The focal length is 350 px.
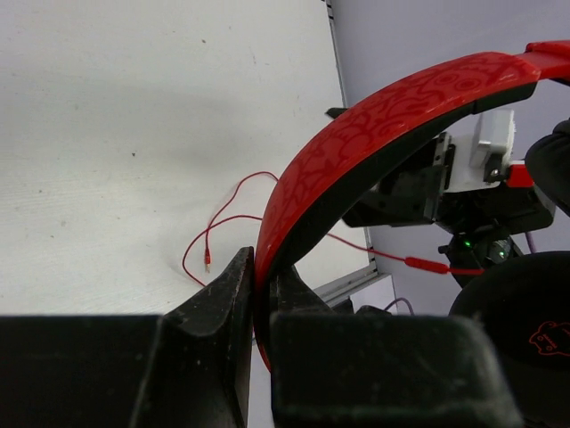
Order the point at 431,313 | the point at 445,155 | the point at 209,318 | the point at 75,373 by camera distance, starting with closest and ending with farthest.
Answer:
the point at 75,373
the point at 209,318
the point at 445,155
the point at 431,313

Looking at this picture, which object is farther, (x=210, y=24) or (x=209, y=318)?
(x=210, y=24)

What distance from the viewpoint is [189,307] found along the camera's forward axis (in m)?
0.085

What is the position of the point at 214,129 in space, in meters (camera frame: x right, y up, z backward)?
(-0.108, 0.148, -0.591)

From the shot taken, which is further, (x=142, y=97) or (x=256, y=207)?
(x=256, y=207)

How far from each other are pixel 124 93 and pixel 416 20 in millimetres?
663

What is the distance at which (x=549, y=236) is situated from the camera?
0.636 m

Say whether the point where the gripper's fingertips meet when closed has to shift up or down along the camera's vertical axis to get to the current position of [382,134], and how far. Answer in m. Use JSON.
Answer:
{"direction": "up", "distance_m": 0.038}

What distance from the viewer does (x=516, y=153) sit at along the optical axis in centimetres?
69.4

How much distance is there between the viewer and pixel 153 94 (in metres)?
0.521

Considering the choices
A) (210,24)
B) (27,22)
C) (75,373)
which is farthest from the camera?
(210,24)

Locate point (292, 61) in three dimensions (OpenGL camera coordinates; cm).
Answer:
(3.0, 33.3, -74.6)

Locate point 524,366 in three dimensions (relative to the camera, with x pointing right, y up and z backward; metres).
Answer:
(0.099, -0.060, -0.139)

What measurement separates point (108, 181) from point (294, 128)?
397 mm

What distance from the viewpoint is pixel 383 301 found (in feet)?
2.951

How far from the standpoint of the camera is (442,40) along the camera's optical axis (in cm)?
75.3

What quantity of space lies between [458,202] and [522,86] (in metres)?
0.330

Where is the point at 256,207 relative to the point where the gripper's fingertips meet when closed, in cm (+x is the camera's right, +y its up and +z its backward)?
(-3.5, 3.5, -49.0)

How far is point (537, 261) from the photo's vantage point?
0.490 feet

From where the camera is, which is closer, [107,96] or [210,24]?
[107,96]

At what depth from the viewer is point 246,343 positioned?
9.9cm

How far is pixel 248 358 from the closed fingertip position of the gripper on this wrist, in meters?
0.050

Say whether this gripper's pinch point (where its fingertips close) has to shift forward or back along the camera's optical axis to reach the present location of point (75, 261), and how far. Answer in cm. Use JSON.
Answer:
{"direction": "forward", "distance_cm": 28.1}

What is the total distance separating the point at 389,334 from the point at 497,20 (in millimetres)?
870

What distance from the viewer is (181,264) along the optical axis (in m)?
0.528

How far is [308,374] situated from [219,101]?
62.0cm

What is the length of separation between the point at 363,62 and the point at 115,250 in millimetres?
744
